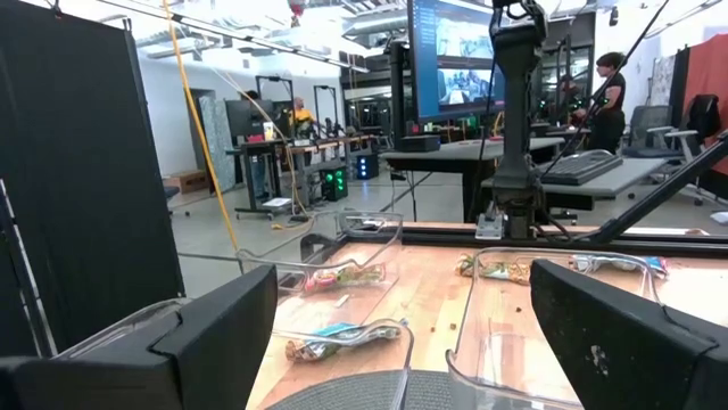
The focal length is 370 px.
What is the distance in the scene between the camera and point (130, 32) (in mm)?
2089

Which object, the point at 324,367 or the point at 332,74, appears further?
the point at 332,74

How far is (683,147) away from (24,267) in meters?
4.91

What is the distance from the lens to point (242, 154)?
372.7 cm

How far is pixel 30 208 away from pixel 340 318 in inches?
73.12

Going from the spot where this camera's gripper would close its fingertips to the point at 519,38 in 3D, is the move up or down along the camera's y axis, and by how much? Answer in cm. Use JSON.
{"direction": "up", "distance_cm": 31.2}

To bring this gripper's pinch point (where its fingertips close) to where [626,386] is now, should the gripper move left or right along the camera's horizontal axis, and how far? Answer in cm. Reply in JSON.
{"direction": "right", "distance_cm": 4.1}

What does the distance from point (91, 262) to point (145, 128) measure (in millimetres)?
812

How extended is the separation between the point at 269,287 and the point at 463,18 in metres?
1.42

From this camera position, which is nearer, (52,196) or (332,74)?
(52,196)

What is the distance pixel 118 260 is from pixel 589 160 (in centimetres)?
226.8

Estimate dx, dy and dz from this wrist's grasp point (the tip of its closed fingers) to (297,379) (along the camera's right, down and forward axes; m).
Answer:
(-0.084, 0.163, 0.282)

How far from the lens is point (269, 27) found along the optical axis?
15.627 ft

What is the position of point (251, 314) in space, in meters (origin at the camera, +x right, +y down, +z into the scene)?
(-0.027, 0.025, 0.087)

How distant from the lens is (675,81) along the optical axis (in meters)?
3.68

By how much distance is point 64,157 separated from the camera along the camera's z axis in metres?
1.75

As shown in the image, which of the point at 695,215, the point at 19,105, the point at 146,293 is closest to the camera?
the point at 19,105

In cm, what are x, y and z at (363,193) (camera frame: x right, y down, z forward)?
(-4.7, -20.6, 469.6)

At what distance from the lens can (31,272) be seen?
1.64 metres

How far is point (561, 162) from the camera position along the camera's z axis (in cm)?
115.4

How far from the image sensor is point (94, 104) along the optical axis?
1885mm

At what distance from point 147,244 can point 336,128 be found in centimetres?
312.6

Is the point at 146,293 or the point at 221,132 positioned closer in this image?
the point at 146,293

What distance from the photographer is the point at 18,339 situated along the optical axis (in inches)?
63.27

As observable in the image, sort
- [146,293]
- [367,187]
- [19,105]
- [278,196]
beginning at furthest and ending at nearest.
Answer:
1. [367,187]
2. [278,196]
3. [146,293]
4. [19,105]

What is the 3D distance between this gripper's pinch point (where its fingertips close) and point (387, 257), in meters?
0.60

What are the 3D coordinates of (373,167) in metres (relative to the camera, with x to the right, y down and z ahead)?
(0.093, -0.583, 5.227)
